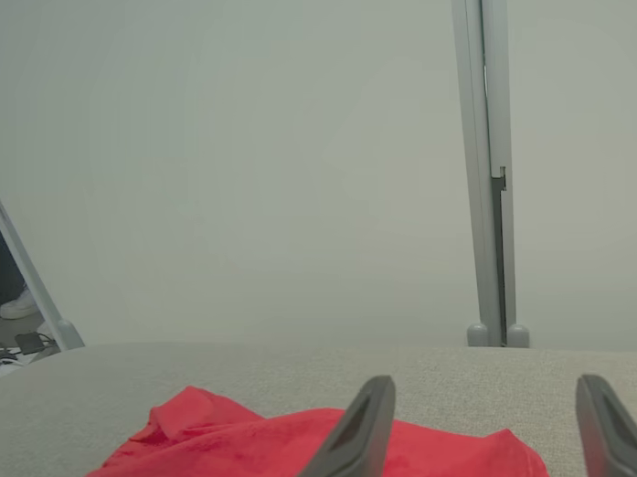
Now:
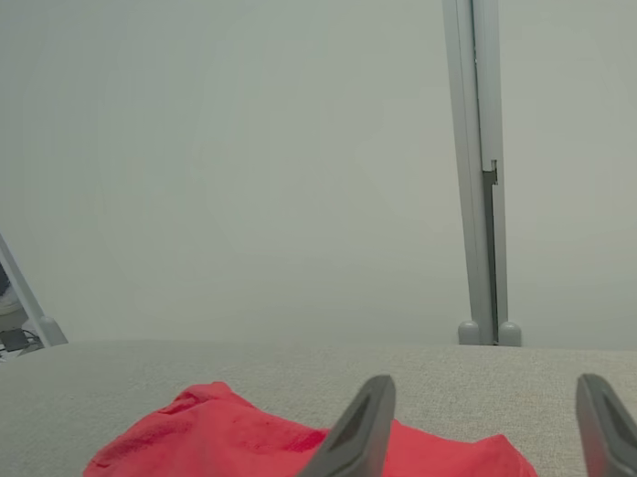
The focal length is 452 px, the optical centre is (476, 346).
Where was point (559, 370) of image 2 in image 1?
[568, 370]
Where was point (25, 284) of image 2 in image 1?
[42, 288]
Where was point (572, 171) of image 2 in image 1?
[579, 177]
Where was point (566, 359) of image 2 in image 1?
[574, 360]
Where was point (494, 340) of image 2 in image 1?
[503, 342]
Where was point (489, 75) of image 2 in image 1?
[498, 84]
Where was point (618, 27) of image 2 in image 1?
[624, 38]
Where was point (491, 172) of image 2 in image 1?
[500, 178]
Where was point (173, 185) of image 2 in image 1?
[190, 191]
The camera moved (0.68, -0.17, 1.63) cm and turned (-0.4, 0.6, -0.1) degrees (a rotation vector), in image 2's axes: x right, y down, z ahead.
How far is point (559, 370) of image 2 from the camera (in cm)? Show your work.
Match in image 1: (568, 370)
Lens distortion: small
With the camera's turn undone = (568, 370) rotated by (0.4, -0.6, 0.1) degrees = (563, 367)
Parallax in x = 563 − 559 = 4 px, too small to triangulate
Depth ≈ 41.8 cm
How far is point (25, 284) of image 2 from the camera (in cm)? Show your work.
Match in image 1: (42, 288)
Lens distortion: too large to triangulate
Depth ≈ 97.1 cm
